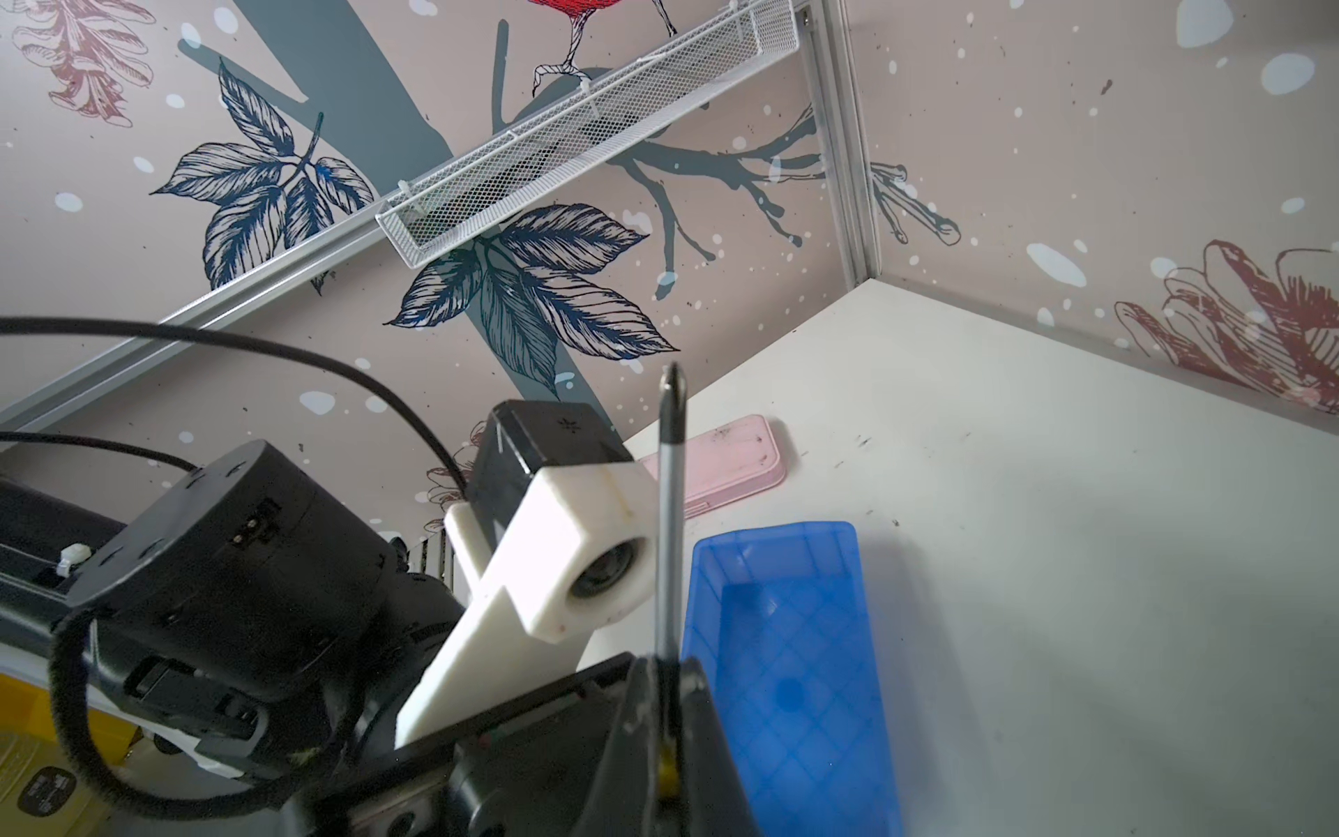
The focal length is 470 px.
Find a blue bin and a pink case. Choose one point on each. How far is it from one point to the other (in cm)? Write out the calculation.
Blue bin: pixel (778, 640), depth ≈ 38.3 cm
Pink case: pixel (732, 457), depth ≈ 51.1 cm
Offset in the image plane ≈ 13.0 cm
Depth offset = 51.1 - 38.3 = 12.8 cm
Distance = √(offset in the image plane² + depth offset²) = √(13.0² + 12.8²) = 18.2 cm
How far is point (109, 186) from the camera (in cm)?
43.4
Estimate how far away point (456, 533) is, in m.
0.126
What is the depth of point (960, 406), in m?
0.475
